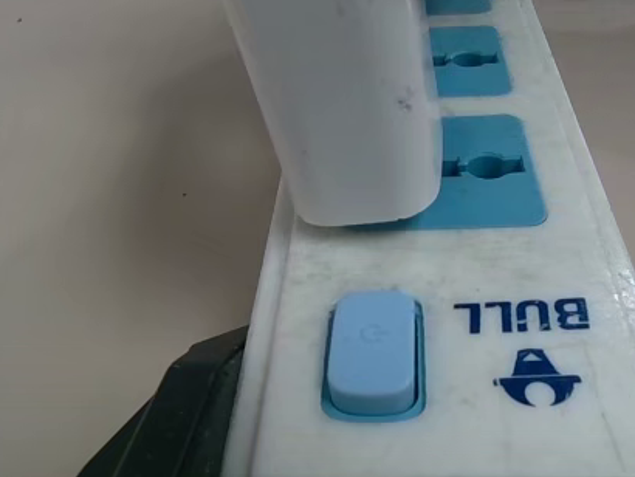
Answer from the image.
Planning a pinch grasp on the blue switch: how wide is it (m)? Number only. Write "missing" for anything that's not in the picture.
0.012

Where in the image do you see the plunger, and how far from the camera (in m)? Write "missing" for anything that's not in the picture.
missing

